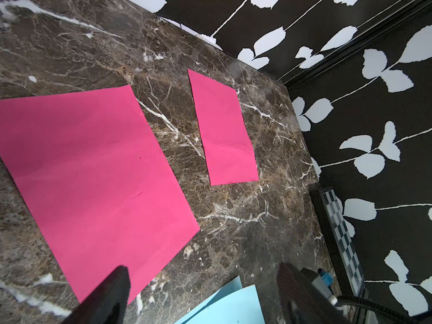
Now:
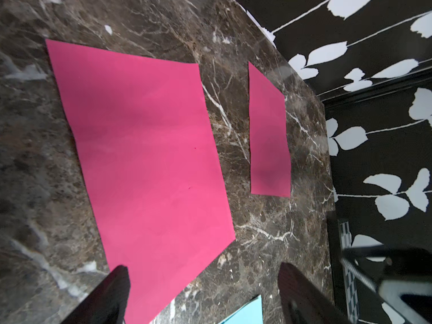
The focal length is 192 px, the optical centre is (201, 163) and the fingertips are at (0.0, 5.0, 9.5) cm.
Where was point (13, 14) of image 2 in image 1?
out of view
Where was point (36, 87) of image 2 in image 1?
out of view
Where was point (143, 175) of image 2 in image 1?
[88, 192]
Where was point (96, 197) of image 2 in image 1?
[43, 220]
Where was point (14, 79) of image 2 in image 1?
out of view
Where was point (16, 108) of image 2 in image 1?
out of view
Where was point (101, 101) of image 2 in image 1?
[34, 140]
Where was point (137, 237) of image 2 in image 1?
[91, 246]
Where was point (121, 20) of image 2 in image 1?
[44, 68]
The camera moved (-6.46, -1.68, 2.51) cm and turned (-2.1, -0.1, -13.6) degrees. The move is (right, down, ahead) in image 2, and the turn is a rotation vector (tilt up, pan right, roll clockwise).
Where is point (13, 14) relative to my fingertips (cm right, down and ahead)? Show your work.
Same point in image 1: out of view, so can't triangulate
Depth by eye: about 11.8 cm
Right of the camera: about -11.6 cm
Down from the camera: about -8.7 cm
Offset = (right, down, depth) - fingertips = (-11.6, -8.7, 11.8) - (0.0, 5.0, 9.5) = (-11.6, -13.7, 2.3) cm
Between the fingers? no
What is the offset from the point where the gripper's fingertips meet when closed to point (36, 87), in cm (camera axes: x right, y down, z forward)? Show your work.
Same point in image 1: out of view, so can't triangulate
Depth by eye: about 12.2 cm
Right of the camera: about -10.5 cm
Down from the camera: about -4.5 cm
Offset = (right, down, depth) - fingertips = (-10.5, -4.5, 12.2) - (0.0, 5.0, 9.5) = (-10.5, -9.5, 2.7) cm
Between the fingers? no
